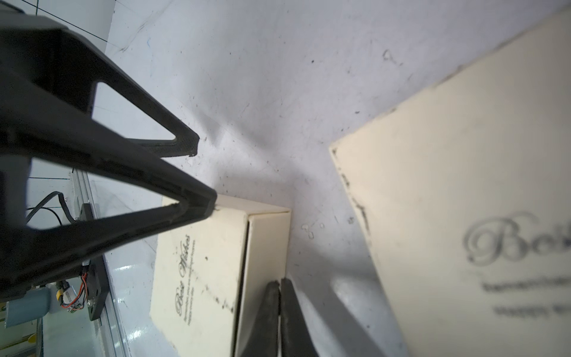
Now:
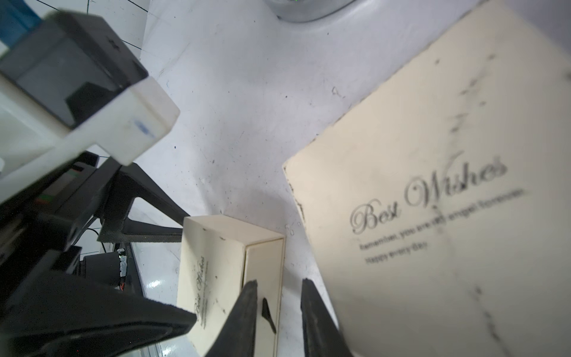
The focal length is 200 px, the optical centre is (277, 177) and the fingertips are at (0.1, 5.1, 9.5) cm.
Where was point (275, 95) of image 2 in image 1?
[296, 58]
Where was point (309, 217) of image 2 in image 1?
[377, 228]
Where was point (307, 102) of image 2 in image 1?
[344, 69]
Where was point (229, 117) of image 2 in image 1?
[229, 84]
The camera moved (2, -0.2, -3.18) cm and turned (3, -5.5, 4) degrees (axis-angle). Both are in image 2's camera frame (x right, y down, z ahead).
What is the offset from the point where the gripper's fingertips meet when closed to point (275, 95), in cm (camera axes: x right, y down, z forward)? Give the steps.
Same point in image 1: (296, 58)
Lens distortion: small
Without the rotation = (296, 58) rotated by (-3, 5.5, -4) degrees = (307, 69)
Disparity in x = 307 - 275 = 32 px
Pixels from centre = 307 - 277 = 30 px
Depth = (focal length × move right - pixels from centre × move ahead) / disparity = (200 × 2 - 30 × (-3.18)) / 32 = (400 - (-95.4)) / 32 = 495.4 / 32 = 15.5 cm
Right of the camera ≈ -0.2 cm
Down from the camera ≈ -6.0 cm
From the fingertips = (right, down, depth) - fingertips = (-0.2, -6.0, 15.5) - (0.1, 5.1, 9.5) = (-0.3, -11.1, 6.0) cm
Between the fingers? no
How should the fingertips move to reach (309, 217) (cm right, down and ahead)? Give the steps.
Same point in image 1: (377, 228)
Lens distortion: small
Without the rotation = (377, 228) rotated by (-3, 5.5, -4) degrees = (408, 234)
Disparity in x = 408 - 309 = 99 px
Pixels from centre = 408 - 277 = 131 px
Depth = (focal length × move right - pixels from centre × move ahead) / disparity = (200 × 2 - 131 × (-3.18)) / 99 = (400 - (-416.58)) / 99 = 816.58 / 99 = 8.2 cm
Right of the camera ≈ 1.3 cm
Down from the camera ≈ 1.5 cm
From the fingertips = (right, down, depth) - fingertips = (1.3, 1.5, 8.2) - (0.1, 5.1, 9.5) = (1.2, -3.6, -1.3) cm
Between the fingers? no
